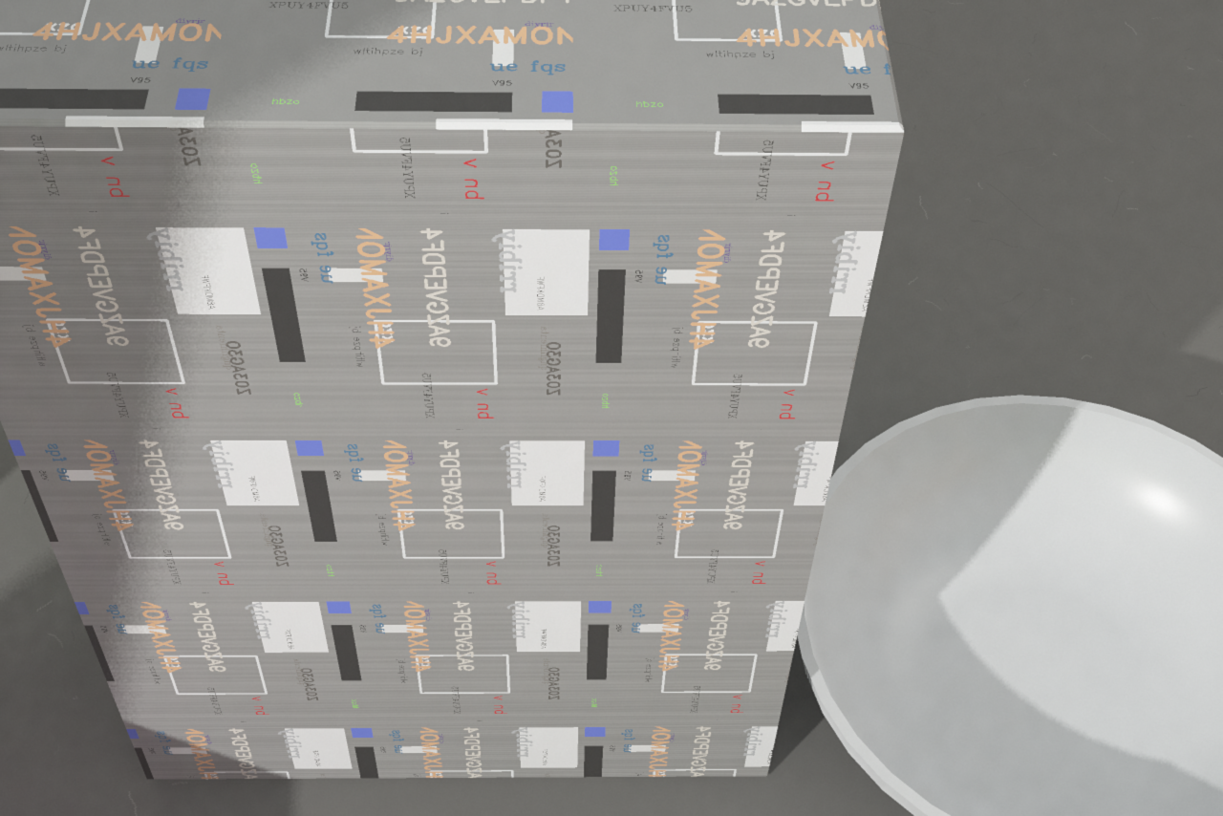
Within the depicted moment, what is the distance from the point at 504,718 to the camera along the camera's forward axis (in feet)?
1.37

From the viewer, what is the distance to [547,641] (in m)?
0.39

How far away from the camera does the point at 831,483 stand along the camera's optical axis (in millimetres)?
461

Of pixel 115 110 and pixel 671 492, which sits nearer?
pixel 115 110

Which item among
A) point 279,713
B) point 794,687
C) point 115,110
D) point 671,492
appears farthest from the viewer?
point 794,687

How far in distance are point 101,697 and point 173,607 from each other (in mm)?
95

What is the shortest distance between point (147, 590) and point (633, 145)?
0.546 feet

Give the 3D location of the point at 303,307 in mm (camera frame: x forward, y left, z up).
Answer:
(300, 55, 18)

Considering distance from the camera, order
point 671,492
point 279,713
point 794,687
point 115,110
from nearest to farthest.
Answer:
point 115,110 → point 671,492 → point 279,713 → point 794,687

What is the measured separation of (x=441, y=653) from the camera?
15.49 inches

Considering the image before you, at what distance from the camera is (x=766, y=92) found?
275mm

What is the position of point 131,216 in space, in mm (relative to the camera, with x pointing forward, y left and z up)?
(282, 80, 32)

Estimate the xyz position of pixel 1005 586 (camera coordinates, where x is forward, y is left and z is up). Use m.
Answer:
(0.481, -0.112, -0.051)

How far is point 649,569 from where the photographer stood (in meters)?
0.37

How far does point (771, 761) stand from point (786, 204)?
0.689ft

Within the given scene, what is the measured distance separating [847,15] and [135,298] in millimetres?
134

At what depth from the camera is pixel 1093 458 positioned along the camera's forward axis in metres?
0.49

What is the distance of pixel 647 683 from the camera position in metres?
0.41

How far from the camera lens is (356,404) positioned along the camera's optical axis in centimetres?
32.2

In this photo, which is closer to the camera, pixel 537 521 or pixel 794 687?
pixel 537 521

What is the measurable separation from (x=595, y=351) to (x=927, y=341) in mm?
256

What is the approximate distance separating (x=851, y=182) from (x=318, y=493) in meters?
0.13

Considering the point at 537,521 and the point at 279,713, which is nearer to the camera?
the point at 537,521
